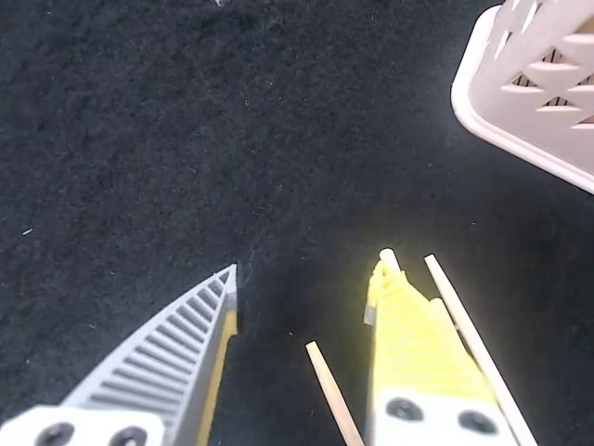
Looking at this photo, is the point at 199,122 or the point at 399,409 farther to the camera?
the point at 199,122

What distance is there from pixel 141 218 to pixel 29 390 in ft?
0.223

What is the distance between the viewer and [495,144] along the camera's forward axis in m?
0.187

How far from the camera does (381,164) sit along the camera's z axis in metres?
0.178

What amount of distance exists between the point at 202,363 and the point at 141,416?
0.022 m

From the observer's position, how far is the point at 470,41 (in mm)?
194

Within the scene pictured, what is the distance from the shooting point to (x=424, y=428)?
0.072 meters

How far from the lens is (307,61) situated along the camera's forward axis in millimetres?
185

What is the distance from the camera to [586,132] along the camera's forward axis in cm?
16.4

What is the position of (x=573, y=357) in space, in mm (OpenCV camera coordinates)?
(116, 57, 171)

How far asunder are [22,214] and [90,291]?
0.125 feet

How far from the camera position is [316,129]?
178mm

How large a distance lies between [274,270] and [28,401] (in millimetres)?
93

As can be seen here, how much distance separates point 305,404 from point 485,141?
134 mm

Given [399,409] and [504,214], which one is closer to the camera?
[399,409]

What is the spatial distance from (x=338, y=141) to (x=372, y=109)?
2.3cm

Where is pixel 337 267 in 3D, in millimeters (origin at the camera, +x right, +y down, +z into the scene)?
(20, 20, 166)

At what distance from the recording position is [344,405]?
0.503 ft

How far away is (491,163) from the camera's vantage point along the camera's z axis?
7.31 inches

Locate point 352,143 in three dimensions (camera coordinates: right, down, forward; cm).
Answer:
(2.8, -3.1, 17.9)

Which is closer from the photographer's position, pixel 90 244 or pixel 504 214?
pixel 90 244

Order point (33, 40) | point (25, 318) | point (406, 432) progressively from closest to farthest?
point (406, 432), point (25, 318), point (33, 40)

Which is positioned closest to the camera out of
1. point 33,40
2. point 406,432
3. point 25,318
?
point 406,432
